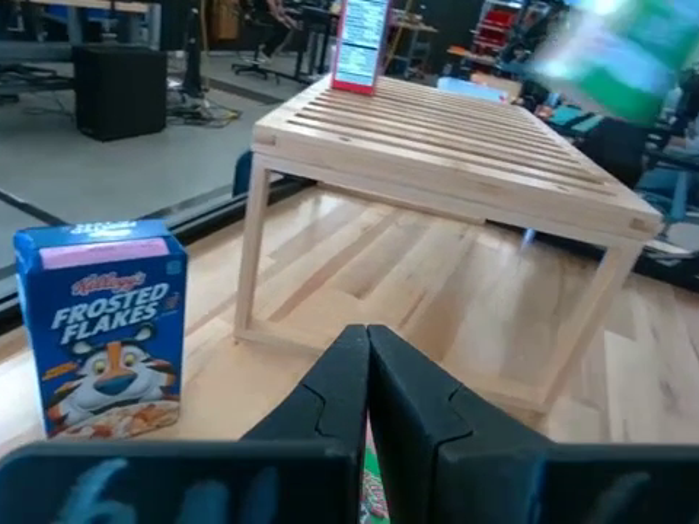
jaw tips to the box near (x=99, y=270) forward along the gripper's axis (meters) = 0.103
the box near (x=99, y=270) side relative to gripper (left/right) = left
